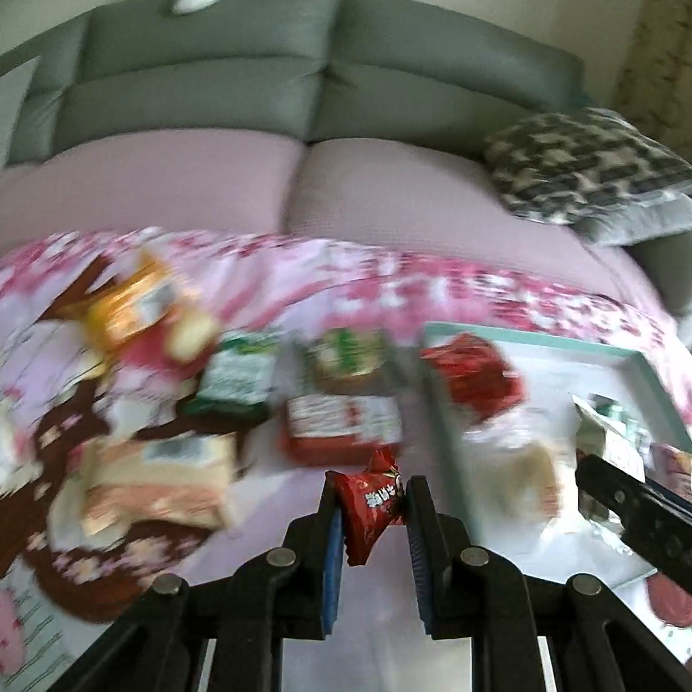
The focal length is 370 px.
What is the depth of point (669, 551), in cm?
8.8
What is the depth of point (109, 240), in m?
0.32
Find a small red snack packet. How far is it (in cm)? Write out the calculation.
Location: (479, 378)
Opposite edges: (449, 391), (500, 355)
Apparent size = √((500 - 449)² + (391 - 355)²) = 62 px
Physical size ≈ 4.4 cm
Distance from the camera = focal length × physical size / apparent size = 370 × 4.4 / 62 = 26.3 cm
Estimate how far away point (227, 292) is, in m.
0.31
